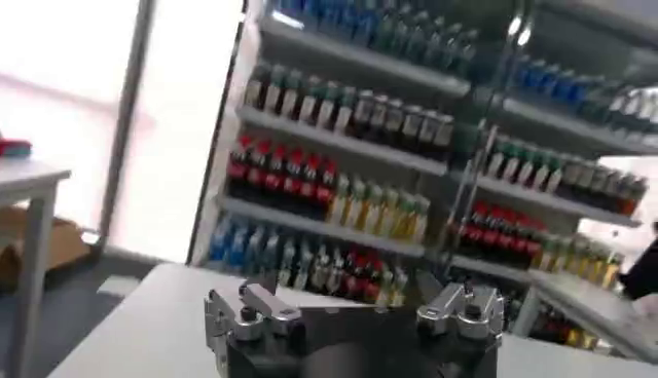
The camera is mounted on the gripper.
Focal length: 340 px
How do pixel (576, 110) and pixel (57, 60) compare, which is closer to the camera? pixel (576, 110)
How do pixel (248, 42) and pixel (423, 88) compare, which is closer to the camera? pixel (248, 42)
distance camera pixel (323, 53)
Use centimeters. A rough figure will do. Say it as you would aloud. one hundred forty centimetres
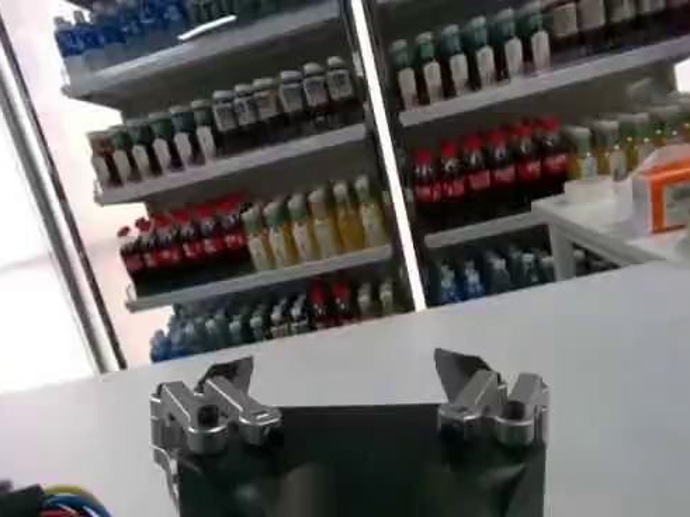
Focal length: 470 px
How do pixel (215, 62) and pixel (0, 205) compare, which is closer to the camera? pixel (215, 62)
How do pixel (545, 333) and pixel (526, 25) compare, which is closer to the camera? pixel (545, 333)
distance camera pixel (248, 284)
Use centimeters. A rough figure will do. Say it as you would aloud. one hundred forty-four centimetres
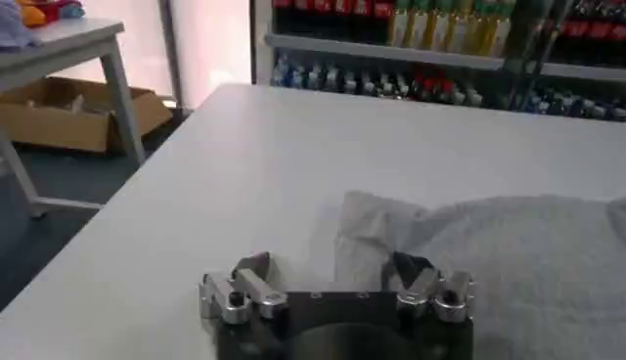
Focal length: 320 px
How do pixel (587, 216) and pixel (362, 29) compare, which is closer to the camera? pixel (587, 216)
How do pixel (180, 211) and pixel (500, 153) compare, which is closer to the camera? pixel (180, 211)
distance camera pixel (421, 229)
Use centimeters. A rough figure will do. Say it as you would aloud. twenty-six centimetres
